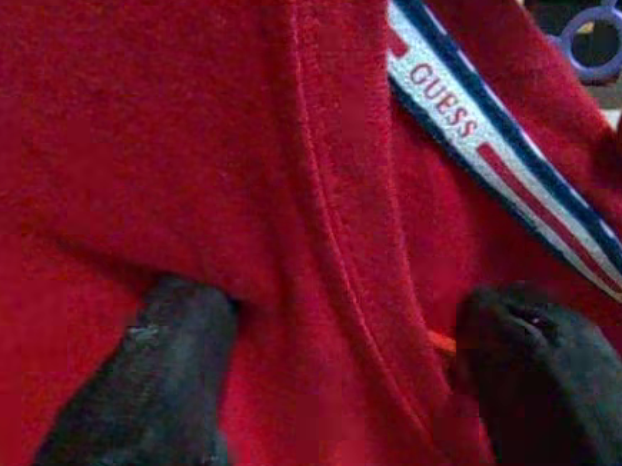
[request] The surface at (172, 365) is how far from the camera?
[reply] 2.7 inches
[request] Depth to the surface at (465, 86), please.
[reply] 3.6 inches
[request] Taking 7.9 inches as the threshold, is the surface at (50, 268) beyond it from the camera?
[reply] no
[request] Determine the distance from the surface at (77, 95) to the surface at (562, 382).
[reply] 2.7 inches
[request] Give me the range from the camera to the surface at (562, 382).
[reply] 2.7 inches
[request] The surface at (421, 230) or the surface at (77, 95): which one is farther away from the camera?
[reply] the surface at (421, 230)
